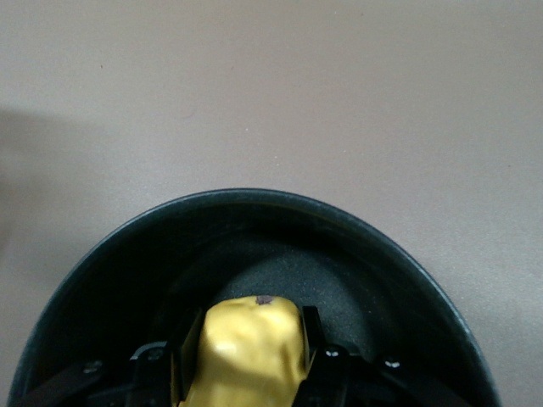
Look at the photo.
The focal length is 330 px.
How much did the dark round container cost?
I can't tell its price from the photo.
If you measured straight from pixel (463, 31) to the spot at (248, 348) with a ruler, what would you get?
0.234 metres
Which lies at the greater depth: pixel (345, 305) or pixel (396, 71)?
pixel (396, 71)
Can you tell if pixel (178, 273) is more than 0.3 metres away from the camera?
no
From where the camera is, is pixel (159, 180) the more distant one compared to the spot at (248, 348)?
yes
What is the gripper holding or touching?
A yellow object with a dark tip
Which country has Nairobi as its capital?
Kenya
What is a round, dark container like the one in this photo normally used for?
It is normally used for holding things, such as food.
